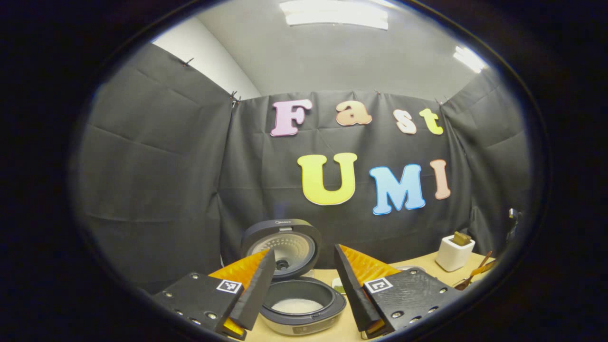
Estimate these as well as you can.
What's the distance to the spot at (284,79) from the camera position, in meters? Answer: about 2.441 m
What's the distance to the spot at (283,237) from the camera position, in meters? Answer: about 0.356 m
What's the distance to the spot at (258,105) from the camera position, in meters? Answer: about 1.112 m
What's the distance to the spot at (407,231) from the camera position, in meters? Answer: about 0.722 m
What's the distance to the spot at (368,242) from the camera position, in meters? Answer: about 0.739 m
What's the distance to the spot at (332,89) from the camera position, in meters? Answer: about 2.609 m
